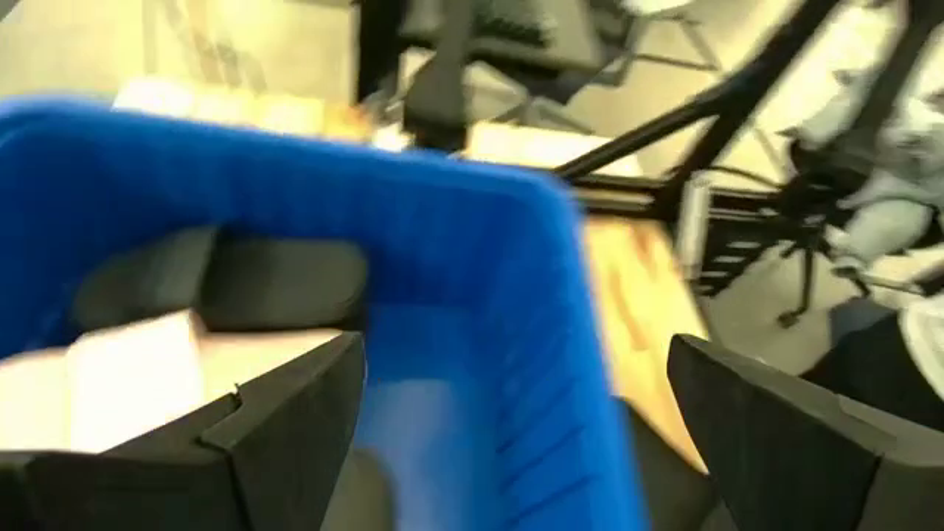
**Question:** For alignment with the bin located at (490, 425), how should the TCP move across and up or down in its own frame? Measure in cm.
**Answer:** 0.2cm to the right and 23.5cm down

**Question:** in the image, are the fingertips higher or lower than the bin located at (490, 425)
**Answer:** Higher

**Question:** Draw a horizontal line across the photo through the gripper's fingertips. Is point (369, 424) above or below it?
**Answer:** Below

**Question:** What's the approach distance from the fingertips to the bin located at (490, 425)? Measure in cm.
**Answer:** About 27.5cm

